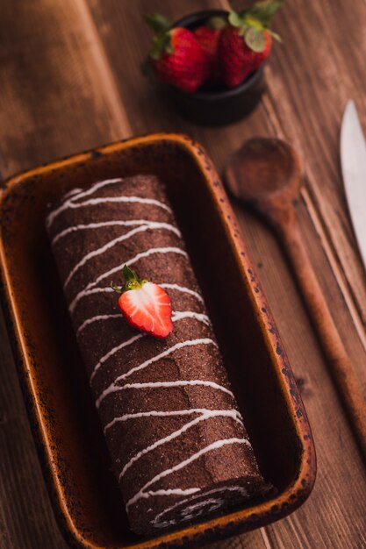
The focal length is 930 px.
Query: Please give distance of the whole strawberry seen at (177,55) from the black ceramic bowl seen at (220,96). Answer in cm. No need to be exact.
Result: 4 cm.
Query: Depth estimate for the chocolate swiss roll cake seen at (148,370), please. Answer in cm. No need to be exact.
Result: 53 cm.
Query: Kindly provide the distance between the chocolate swiss roll cake seen at (148,370) and the strawberry half seen at (145,304). Answer in cm. No need to be exact.
Result: 4 cm.
Query: Of the strawberry half seen at (145,304) and the black ceramic bowl seen at (220,96), which is a longer way from the camera?
Result: The black ceramic bowl.
Query: I want to know how far the whole strawberry seen at (177,55) is from the camera. Answer in cm. No need to be exact.
Result: 59 cm.
Query: Give me the depth of point (134,168). Answer in cm. No need to be exact.
Result: 59 cm.
Query: how far away is point (347,390) from the camera in this shot
Answer in cm. No need to be exact.
Result: 58 cm.
Query: Give me the depth of point (55,387). Answer in cm. No need to be exact.
Result: 56 cm.
